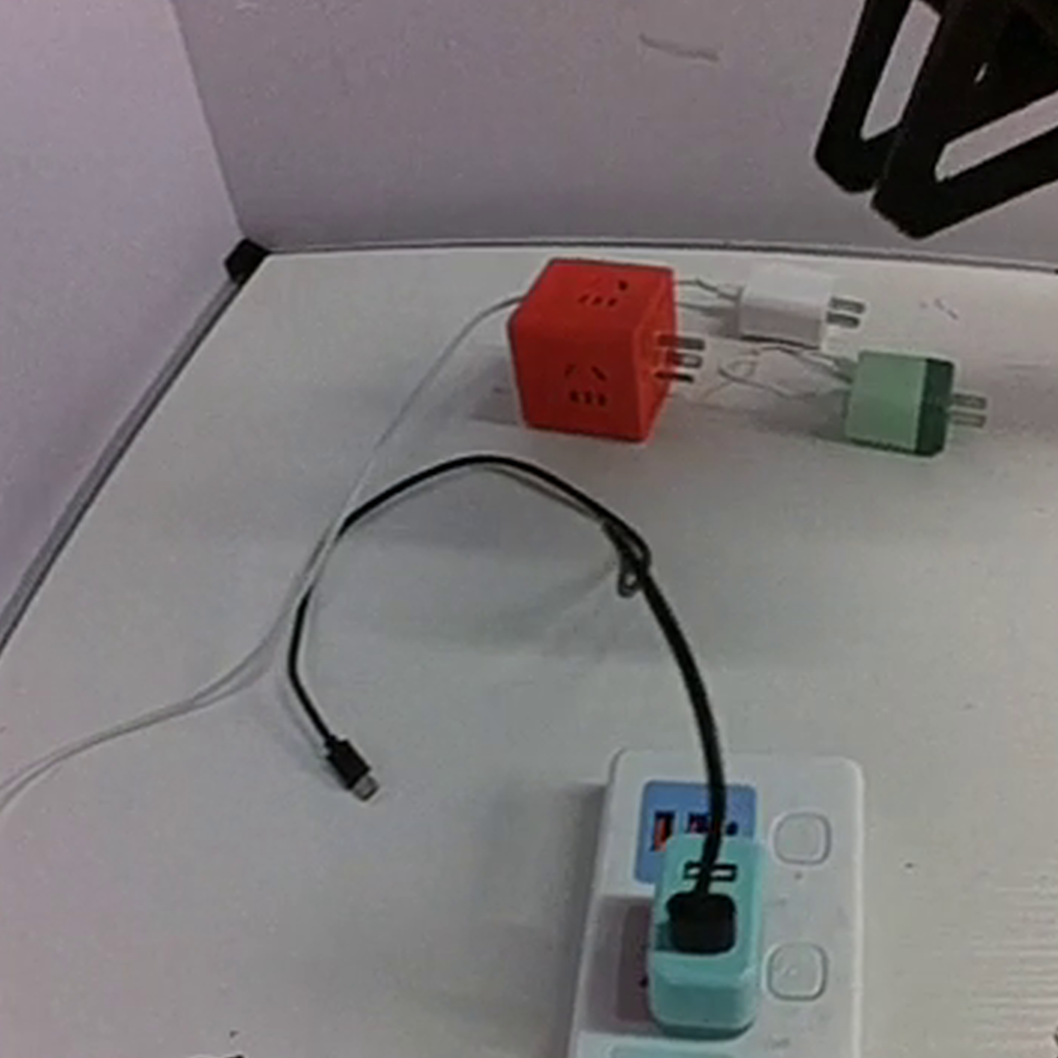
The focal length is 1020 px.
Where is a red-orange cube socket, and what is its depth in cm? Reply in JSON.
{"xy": [596, 324], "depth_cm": 41.2}
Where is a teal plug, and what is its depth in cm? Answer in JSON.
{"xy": [703, 996], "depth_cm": 22.9}
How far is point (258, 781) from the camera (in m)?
0.352
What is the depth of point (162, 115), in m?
0.520
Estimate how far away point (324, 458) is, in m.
0.464
